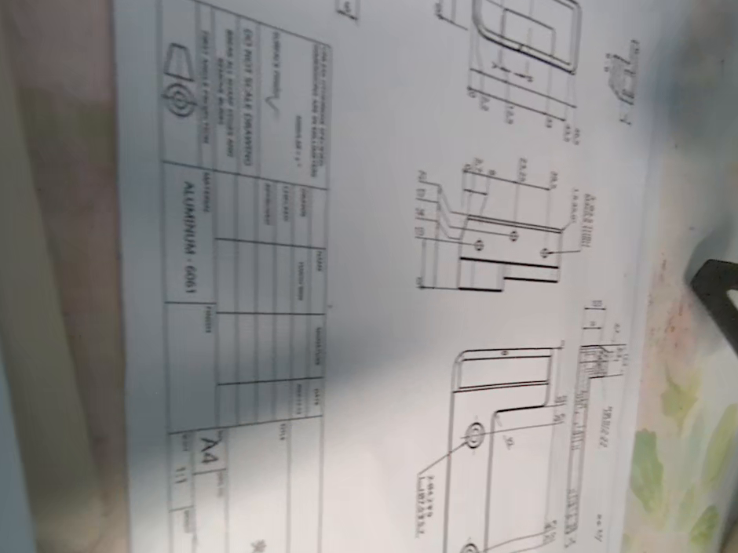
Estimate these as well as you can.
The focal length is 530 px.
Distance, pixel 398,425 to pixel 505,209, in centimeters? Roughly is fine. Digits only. 7
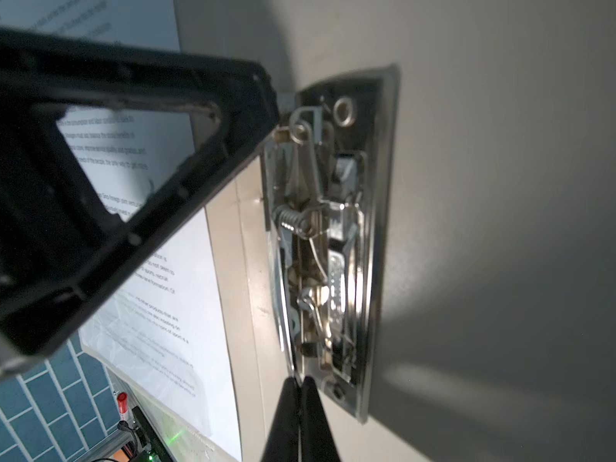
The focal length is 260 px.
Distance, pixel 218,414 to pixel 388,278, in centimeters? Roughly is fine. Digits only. 16
